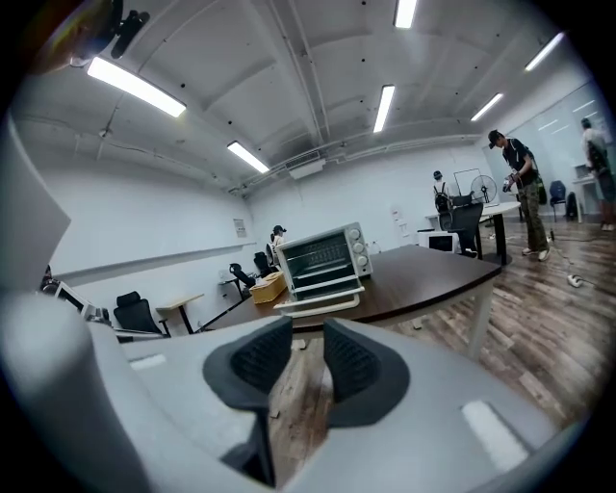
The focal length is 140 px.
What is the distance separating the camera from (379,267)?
0.751 metres

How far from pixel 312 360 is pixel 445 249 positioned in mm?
1714

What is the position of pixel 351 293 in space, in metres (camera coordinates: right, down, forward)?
(0.134, 0.147, 0.442)

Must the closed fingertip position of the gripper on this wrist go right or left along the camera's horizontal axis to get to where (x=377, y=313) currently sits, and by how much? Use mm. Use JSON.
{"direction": "right", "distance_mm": 198}

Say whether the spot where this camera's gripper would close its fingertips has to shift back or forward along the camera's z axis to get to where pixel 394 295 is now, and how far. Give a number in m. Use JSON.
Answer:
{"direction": "forward", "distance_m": 0.315}

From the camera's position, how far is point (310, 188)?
4024mm

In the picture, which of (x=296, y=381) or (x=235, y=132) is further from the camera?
(x=235, y=132)

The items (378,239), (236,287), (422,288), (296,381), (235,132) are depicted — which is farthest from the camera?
(378,239)

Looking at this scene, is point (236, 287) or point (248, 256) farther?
point (248, 256)

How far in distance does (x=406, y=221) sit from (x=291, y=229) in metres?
3.266

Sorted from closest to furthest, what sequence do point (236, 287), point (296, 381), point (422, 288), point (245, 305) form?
point (422, 288) < point (245, 305) < point (296, 381) < point (236, 287)

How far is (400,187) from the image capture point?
11.241 feet

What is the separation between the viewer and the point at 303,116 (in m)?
2.323

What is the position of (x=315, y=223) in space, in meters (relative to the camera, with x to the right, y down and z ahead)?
(0.159, -0.656, 4.081)

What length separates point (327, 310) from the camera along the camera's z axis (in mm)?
459

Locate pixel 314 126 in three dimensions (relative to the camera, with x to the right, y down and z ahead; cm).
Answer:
(10.2, -264.7, 266.0)

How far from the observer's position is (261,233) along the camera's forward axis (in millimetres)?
4499

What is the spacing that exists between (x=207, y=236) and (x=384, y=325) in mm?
3461

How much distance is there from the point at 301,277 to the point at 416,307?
513 millimetres

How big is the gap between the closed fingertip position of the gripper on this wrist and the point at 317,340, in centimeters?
156.5

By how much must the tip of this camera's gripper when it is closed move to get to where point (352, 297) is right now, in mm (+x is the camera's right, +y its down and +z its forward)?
(158, 122, 377)

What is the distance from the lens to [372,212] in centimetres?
368.2

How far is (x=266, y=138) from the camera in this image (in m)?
2.655

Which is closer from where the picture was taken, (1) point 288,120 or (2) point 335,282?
(2) point 335,282

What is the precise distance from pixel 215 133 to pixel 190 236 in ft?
6.375

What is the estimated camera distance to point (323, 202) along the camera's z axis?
3.974 m

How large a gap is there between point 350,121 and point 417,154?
2124mm
